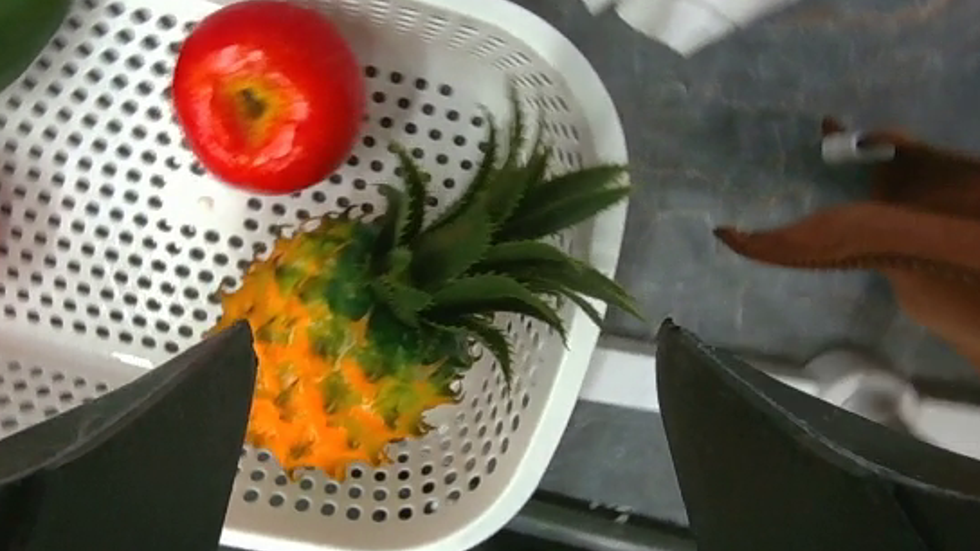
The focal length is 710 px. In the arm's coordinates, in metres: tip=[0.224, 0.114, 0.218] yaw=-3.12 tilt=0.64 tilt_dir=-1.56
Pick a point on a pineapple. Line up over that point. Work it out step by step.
Pineapple: at (368, 312)
Spot straight below the gripper: (455, 243)
Error right in the picture ≈ -0.033 m
Error up in the picture ≈ -0.028 m
Picture right, in the arm's axes = (cos(yaw), sin(yaw)) = (cos(-3.12), sin(-3.12)) = (-1.000, -0.022)
Picture up, in the arm's axes = (-sin(yaw), cos(yaw)) = (0.022, -1.000)
Move = error right × picture right + error up × picture up = -0.033 × (-1.000, -0.022) + (-0.028) × (0.022, -1.000) = (0.032, 0.029) m
New position = tip + move = (0.224, 0.114) + (0.032, 0.029) = (0.256, 0.143) m
Length of the move = √(0.032² + 0.029²) = 0.043 m
Lined up before the move (within 0.02 m)? 0.043 ≥ 0.02, so no
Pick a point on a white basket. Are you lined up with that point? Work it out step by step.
White basket: at (119, 238)
Spot straight below the gripper: (455, 243)
Error right in the picture ≈ -0.167 m
Error up in the picture ≈ -0.020 m
Picture right, in the arm's axes = (cos(yaw), sin(yaw)) = (cos(-3.12), sin(-3.12)) = (-1.000, -0.022)
Picture up, in the arm's axes = (-sin(yaw), cos(yaw)) = (0.022, -1.000)
Move = error right × picture right + error up × picture up = -0.167 × (-1.000, -0.022) + (-0.020) × (0.022, -1.000) = (0.167, 0.024) m
New position = tip + move = (0.224, 0.114) + (0.167, 0.024) = (0.391, 0.138) m
Length of the move = √(0.167² + 0.024²) = 0.169 m
Lined up (within 0.02 m)? 0.169 ≥ 0.02, so no
